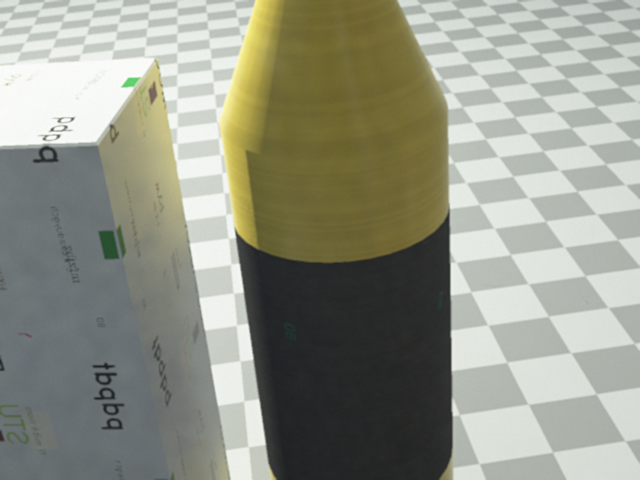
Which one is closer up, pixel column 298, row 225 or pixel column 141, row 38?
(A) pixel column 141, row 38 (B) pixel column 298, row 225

B

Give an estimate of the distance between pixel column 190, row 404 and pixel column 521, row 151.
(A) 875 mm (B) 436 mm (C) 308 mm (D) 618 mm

B

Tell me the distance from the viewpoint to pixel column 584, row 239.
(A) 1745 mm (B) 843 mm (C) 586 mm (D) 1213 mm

C

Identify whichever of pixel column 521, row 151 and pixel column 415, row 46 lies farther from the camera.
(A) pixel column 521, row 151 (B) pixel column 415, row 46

A

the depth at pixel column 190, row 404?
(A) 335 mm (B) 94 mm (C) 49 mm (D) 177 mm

A

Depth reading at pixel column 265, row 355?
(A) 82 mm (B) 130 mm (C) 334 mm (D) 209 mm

C

